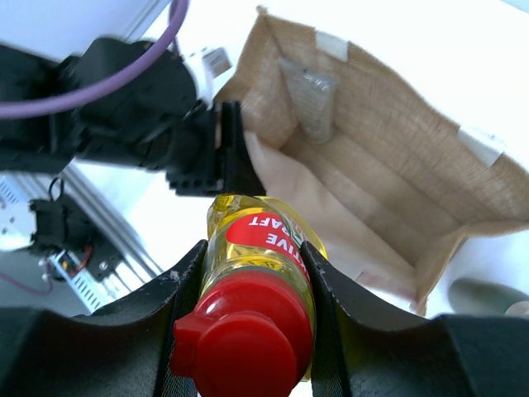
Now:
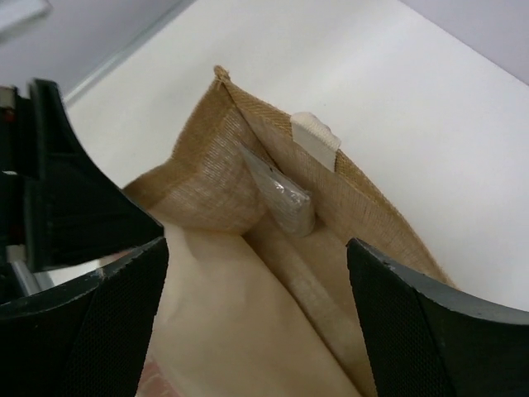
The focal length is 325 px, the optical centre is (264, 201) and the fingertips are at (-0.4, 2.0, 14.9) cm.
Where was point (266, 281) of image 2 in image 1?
[305, 177]
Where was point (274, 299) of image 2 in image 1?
[313, 189]
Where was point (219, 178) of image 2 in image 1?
[269, 90]
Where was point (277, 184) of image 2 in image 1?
[311, 78]
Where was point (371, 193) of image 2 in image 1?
[373, 65]
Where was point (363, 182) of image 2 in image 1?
[367, 59]
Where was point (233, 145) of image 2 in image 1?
[273, 64]
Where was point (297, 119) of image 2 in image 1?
[318, 29]
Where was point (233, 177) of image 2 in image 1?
[277, 90]
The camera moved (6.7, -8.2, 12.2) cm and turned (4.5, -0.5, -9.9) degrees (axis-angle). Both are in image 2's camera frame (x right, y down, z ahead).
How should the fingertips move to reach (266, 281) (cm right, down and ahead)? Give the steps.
Same point in image 1: (305, 177)
Lens distortion: small
With the camera's turn undone = (305, 177) rotated by (-4.5, 0.5, 9.9) degrees = (309, 210)
Disparity in y = 210 − 281 = -71 px
Pixels from centre = 210 − 201 = 9 px
Depth = (focal length × move down − pixels from centre × move ahead) ÷ disparity = (325 × (-8.2) − 9 × 12.2) ÷ (-71) = (-2665 − 109.8) ÷ (-71) = -2774.8 ÷ (-71) = 39.1 cm
Right of the camera = (x − centre x) × depth ÷ focal length = (266 − 264) × 39.1 ÷ 325 = 0.2 cm
Down from the camera = (y − centre y) × depth ÷ focal length = (281 − 201) × 39.1 ÷ 325 = 9.6 cm
Offset = (right, down, depth) − fingertips = (0.2, 9.6, 39.1) − (-0.4, 2.0, 14.9) = (0.6, 7.6, 24.2) cm
Is that point where the fingertips would close? no
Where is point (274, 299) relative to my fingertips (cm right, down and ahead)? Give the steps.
Same point in image 1: (313, 189)
Lens distortion: small
With the camera's turn undone = (313, 189) rotated by (-4.5, 0.5, 9.9) degrees = (315, 223)
Disparity in y = 223 − 299 = -76 px
Pixels from centre = 223 − 201 = 22 px
Depth = (focal length × move down − pixels from centre × move ahead) ÷ disparity = (325 × (-8.2) − 22 × 12.2) ÷ (-76) = (-2665 − 268.4) ÷ (-76) = -2933.4 ÷ (-76) = 38.6 cm
Right of the camera = (x − centre x) × depth ÷ focal length = (274 − 264) × 38.6 ÷ 325 = 1.2 cm
Down from the camera = (y − centre y) × depth ÷ focal length = (299 − 201) × 38.6 ÷ 325 = 11.6 cm
Offset = (right, down, depth) − fingertips = (1.2, 11.6, 38.6) − (-0.4, 2.0, 14.9) = (1.6, 9.6, 23.7) cm
Is that point where the fingertips would close? no
